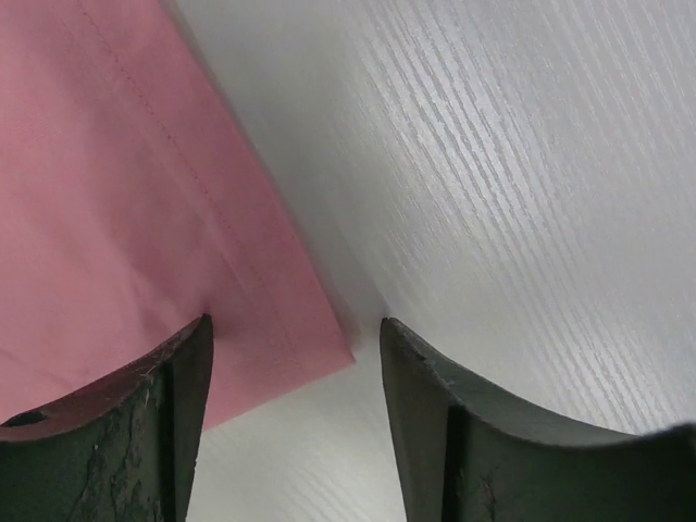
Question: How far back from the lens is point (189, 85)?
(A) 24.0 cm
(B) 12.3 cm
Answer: B

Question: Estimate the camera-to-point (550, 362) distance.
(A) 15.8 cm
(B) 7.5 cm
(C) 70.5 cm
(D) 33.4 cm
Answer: A

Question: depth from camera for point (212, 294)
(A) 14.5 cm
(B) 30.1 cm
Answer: A

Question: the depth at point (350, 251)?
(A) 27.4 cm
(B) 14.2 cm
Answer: B

